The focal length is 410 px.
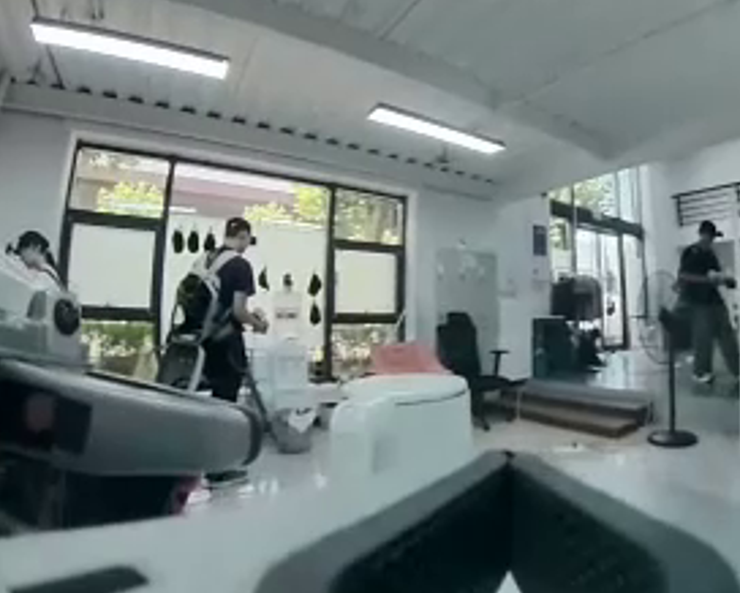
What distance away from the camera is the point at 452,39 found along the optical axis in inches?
90.74

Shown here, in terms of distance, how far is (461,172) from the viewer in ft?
15.753

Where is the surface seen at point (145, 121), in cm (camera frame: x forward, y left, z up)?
(356.4, 209.3, 148.2)

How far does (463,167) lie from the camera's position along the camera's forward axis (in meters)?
4.624

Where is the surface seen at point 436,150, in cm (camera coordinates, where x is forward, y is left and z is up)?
(421.5, -65.1, 155.2)

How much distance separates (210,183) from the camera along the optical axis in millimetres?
4231

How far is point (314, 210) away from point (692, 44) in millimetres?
3940

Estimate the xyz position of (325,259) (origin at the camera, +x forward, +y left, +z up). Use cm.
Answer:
(472.1, 50.1, 40.1)

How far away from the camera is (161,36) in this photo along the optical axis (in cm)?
254.2

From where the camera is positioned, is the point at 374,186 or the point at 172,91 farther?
the point at 374,186

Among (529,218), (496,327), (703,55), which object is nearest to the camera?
(703,55)

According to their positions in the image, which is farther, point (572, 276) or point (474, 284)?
point (572, 276)

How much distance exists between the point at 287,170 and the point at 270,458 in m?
2.763

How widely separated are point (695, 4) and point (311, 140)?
3558mm

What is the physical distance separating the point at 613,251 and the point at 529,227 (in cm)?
147.4

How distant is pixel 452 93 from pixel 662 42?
148.6 centimetres

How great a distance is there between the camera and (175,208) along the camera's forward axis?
409.6 cm

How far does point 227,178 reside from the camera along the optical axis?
4.296 metres

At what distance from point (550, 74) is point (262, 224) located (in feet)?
10.470

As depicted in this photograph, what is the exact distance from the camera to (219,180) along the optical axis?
4.264 meters

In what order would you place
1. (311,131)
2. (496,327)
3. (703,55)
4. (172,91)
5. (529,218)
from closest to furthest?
(703,55), (172,91), (311,131), (496,327), (529,218)

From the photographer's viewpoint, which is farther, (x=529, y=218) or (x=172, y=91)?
(x=529, y=218)

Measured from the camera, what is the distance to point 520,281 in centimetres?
519.0
